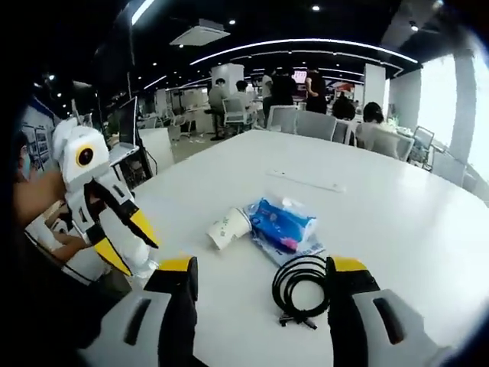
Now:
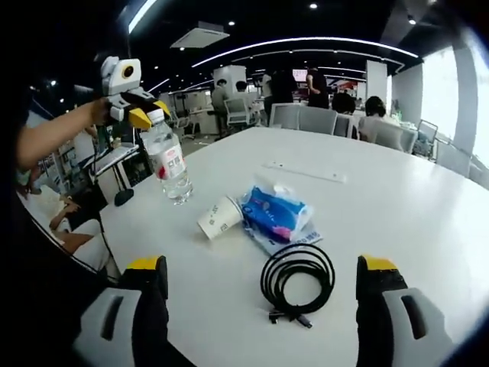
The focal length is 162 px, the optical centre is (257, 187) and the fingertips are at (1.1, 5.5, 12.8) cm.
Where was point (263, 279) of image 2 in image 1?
[273, 287]
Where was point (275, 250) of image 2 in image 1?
[283, 260]
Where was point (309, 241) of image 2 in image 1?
[314, 251]
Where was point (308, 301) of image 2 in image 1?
[314, 306]
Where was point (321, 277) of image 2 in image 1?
[323, 284]
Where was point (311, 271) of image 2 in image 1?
[315, 279]
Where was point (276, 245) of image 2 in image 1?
[284, 255]
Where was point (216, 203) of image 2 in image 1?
[226, 215]
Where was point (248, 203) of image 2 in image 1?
[256, 214]
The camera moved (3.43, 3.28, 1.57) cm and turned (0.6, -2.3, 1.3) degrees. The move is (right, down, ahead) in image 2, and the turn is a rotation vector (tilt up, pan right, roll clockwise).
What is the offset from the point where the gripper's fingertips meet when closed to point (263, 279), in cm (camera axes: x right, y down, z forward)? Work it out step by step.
Same point in image 1: (273, 287)
Lens distortion: too large to triangulate
Depth ≈ 23.7 cm
Right of the camera ≈ 1.0 cm
Down from the camera ≈ 15.3 cm
Offset = (right, down, depth) - fingertips = (1.0, 15.3, 23.7) - (1.1, 5.5, 12.8) = (-0.1, 9.8, 10.9) cm
Between the fingers? no
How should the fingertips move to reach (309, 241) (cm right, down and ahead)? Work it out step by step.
Same point in image 1: (314, 251)
Lens distortion: too large to triangulate
Depth ≈ 28.2 cm
Right of the camera ≈ 9.9 cm
Down from the camera ≈ 10.2 cm
Offset = (right, down, depth) - fingertips = (9.9, 10.2, 28.2) - (1.1, 5.5, 12.8) = (8.8, 4.7, 15.4) cm
Between the fingers? no
